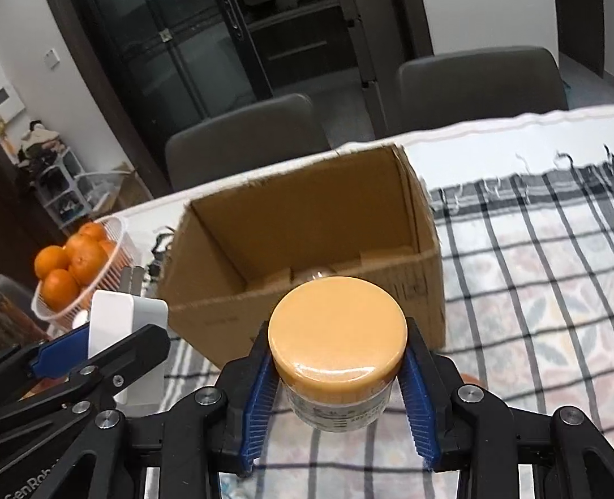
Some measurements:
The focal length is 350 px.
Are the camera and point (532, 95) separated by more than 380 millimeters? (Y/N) Y.
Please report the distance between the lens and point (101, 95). About 1409 millimeters.
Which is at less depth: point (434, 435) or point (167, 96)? Point (434, 435).
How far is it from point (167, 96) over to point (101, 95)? About 359 millimeters.
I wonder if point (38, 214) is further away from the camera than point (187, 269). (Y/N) Y.
